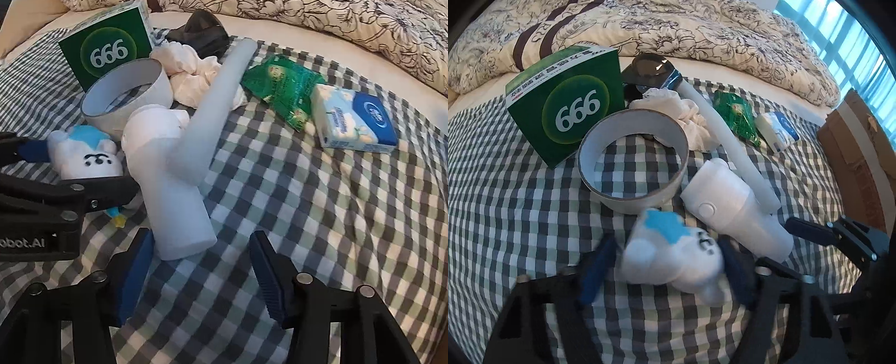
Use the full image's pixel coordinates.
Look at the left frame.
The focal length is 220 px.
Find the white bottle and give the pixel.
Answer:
[165, 179]

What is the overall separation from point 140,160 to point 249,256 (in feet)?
0.274

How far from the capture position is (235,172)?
0.509 feet

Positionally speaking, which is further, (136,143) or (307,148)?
(307,148)

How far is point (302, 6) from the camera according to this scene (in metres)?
0.249

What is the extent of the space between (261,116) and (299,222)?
3.67 inches

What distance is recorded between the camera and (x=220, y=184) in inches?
5.91

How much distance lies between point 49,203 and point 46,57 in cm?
41.4

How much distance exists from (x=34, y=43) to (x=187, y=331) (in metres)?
0.636

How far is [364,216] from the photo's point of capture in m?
0.134

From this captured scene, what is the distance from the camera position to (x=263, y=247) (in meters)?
0.098

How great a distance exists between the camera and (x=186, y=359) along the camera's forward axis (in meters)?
0.096

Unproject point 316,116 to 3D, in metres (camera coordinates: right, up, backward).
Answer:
(0.074, 0.051, -0.163)

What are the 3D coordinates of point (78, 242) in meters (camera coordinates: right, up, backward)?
(-0.058, -0.025, -0.076)

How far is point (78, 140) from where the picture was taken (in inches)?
4.71

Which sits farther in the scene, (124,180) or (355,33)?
(355,33)

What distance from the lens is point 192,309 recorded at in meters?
0.109

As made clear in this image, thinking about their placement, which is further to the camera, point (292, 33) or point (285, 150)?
point (292, 33)
